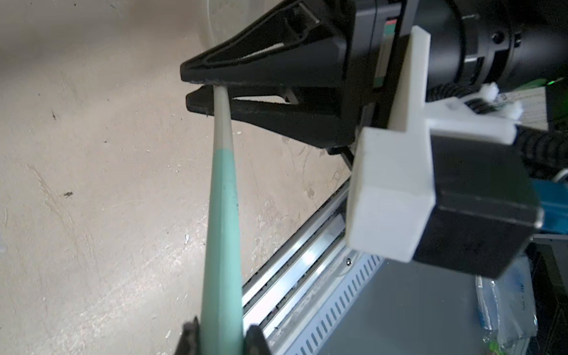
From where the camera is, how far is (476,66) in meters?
0.181

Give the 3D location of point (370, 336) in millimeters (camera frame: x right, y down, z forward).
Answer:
(116, 207, 513)

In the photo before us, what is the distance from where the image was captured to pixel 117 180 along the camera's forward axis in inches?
11.23

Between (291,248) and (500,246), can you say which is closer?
(500,246)

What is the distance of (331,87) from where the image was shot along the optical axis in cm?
16.4

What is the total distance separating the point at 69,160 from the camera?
0.259 metres

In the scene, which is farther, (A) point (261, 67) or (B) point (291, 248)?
(B) point (291, 248)

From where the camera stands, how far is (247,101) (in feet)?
0.583

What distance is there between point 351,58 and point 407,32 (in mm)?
25

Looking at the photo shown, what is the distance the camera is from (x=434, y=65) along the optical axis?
17.1 cm

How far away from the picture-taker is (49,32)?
0.248 metres

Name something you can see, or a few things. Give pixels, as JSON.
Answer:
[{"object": "mint-green handle", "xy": [221, 224]}]

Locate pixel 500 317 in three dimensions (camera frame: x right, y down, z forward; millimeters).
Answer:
(396, 243, 731)

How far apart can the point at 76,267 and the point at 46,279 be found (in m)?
0.023

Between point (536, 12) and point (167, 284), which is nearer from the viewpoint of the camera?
point (536, 12)

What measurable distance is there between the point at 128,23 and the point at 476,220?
0.320m

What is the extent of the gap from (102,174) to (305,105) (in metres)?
0.203

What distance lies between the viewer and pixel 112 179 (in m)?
0.283
